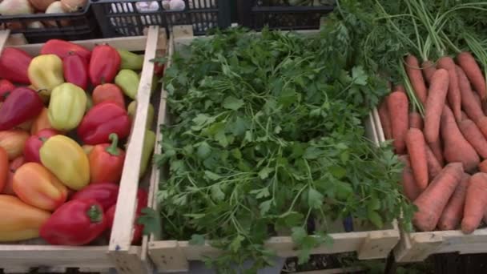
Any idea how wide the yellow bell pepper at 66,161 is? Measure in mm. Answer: 60 mm
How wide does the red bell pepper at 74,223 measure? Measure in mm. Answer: 67 mm
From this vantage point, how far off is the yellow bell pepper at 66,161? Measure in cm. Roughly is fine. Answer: 99 cm
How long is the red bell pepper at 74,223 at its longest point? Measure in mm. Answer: 99 mm
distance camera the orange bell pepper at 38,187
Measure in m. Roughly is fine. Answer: 0.98 m
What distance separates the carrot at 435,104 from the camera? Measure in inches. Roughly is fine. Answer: 44 in
